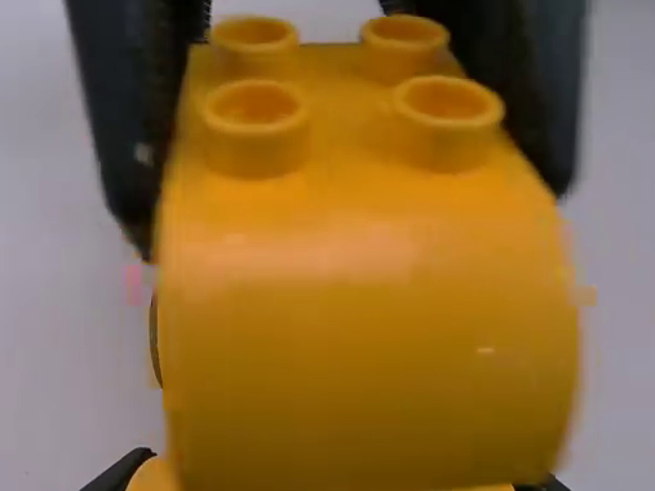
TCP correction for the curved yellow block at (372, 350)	Right 0.4 centimeters, up 5.2 centimeters
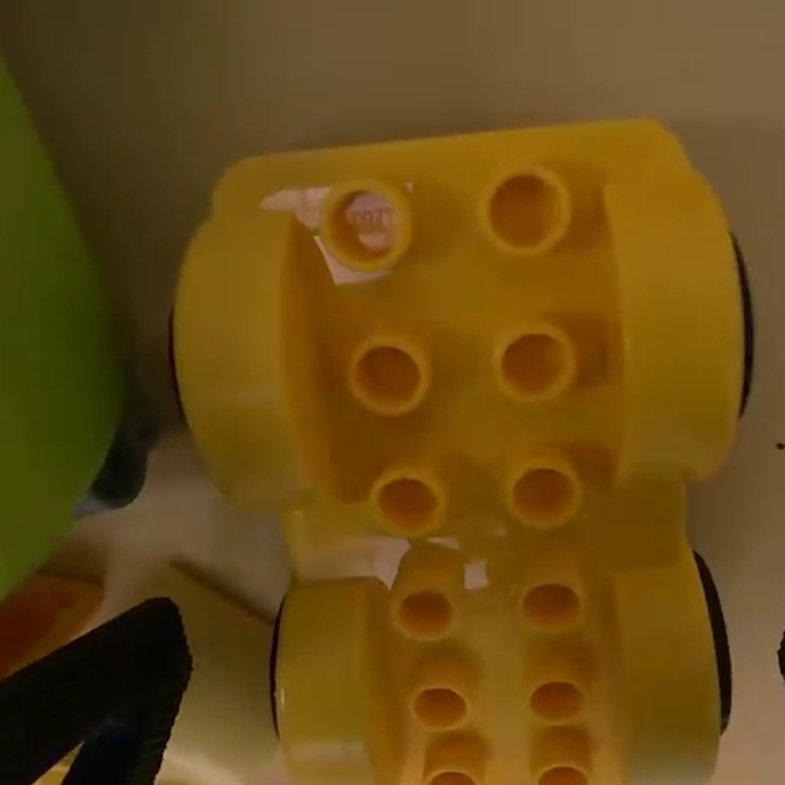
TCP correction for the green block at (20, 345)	Left 4.4 centimeters, up 5.1 centimeters
